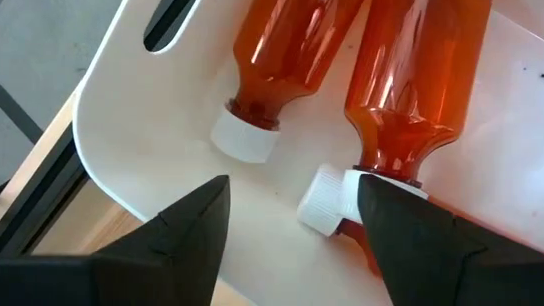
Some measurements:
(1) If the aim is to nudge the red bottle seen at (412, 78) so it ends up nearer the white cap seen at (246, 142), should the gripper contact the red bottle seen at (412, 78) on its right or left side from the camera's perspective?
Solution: right
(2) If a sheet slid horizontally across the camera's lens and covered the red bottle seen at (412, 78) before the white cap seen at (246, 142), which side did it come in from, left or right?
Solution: right
